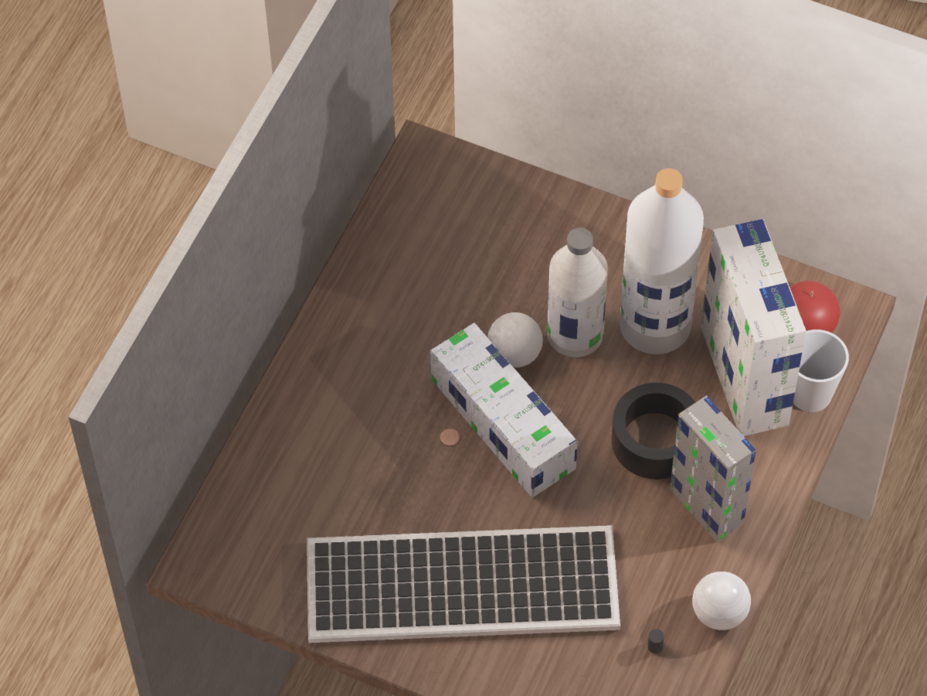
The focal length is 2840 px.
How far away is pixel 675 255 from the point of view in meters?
3.275

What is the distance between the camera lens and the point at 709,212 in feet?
12.583

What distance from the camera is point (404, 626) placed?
3259 mm

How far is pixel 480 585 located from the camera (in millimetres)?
3282

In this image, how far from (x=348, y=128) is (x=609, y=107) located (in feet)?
1.350

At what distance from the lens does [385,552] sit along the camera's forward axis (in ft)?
10.846

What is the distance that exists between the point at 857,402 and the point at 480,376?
2.915ft

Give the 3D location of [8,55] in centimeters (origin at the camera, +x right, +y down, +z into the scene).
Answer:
(-76.9, -49.4, 479.9)

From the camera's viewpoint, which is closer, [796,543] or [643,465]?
[643,465]

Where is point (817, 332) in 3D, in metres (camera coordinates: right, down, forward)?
(0.420, -0.018, 3.372)

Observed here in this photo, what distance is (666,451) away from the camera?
3.337 metres

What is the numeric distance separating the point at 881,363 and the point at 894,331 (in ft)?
0.295

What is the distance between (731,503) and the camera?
326.4 cm

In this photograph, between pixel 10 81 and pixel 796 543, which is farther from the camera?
pixel 10 81

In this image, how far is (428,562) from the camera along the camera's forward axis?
129.98 inches

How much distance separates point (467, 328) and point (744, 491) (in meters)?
0.395

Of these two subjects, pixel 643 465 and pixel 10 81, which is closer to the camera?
pixel 643 465
